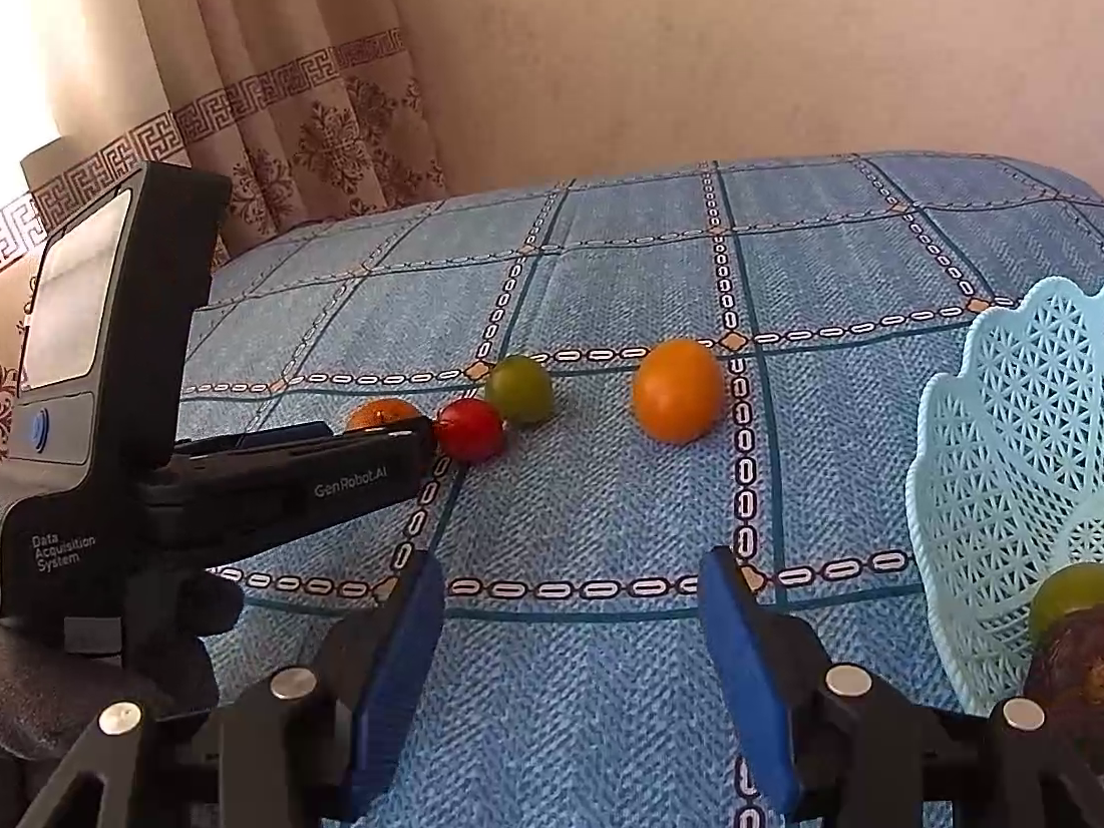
Input: teleop here, will the green fruit located at x=517, y=388 fit between the pads at 4.1cm open?
Output: yes
Input: So how far away from us is the green fruit located at x=517, y=388 in this picture? Measure in cm. Round it.
Output: 26
